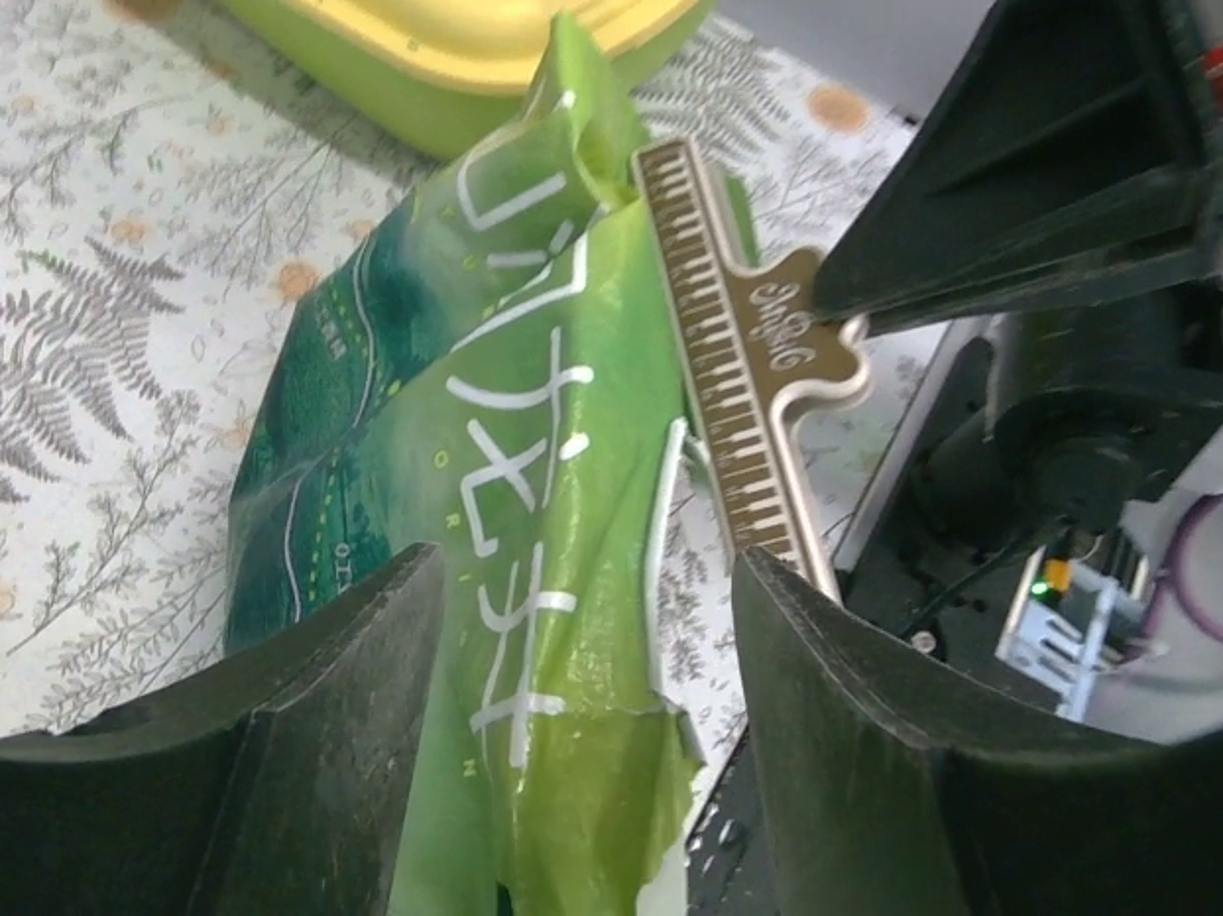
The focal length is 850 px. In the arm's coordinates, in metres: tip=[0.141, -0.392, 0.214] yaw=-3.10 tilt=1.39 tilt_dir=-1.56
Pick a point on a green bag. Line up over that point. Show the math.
Green bag: at (543, 802)
Going straight down, the gripper lands at: (576, 584)
Offset right in the image ≈ -0.003 m
Offset up in the image ≈ -0.038 m
Image right, in the arm's axes = (cos(yaw), sin(yaw)) = (cos(-3.10), sin(-3.10)) = (-0.999, -0.042)
Image up, in the arm's axes = (-sin(yaw), cos(yaw)) = (0.042, -0.999)
Move = offset right × image right + offset up × image up = -0.003 × (-0.999, -0.042) + (-0.038) × (0.042, -0.999) = (0.001, 0.038) m
Target = tip + move = (0.141, -0.392) + (0.001, 0.038) = (0.142, -0.354) m
Distance to move = √(0.001² + 0.038²) = 0.038 m
Already lined up (within 0.02 m)? 0.038 ≥ 0.02, so no
